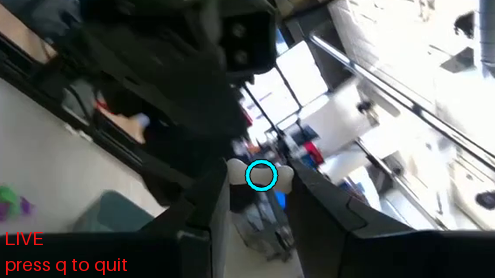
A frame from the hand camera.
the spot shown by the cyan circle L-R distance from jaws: 0.002 m left
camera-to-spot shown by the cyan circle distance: 0.100 m
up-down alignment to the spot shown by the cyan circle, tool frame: 0.005 m up
